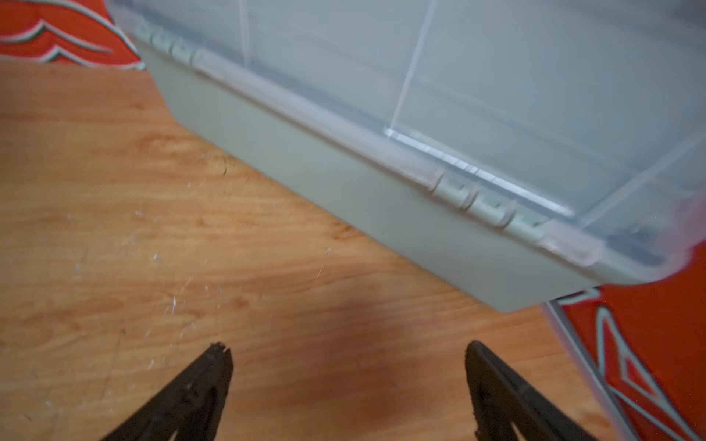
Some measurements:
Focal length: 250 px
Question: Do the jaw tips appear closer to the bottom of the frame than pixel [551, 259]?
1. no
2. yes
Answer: 2

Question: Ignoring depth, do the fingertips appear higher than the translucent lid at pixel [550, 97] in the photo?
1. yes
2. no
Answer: 2

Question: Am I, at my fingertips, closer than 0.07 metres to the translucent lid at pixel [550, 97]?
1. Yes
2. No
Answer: 2

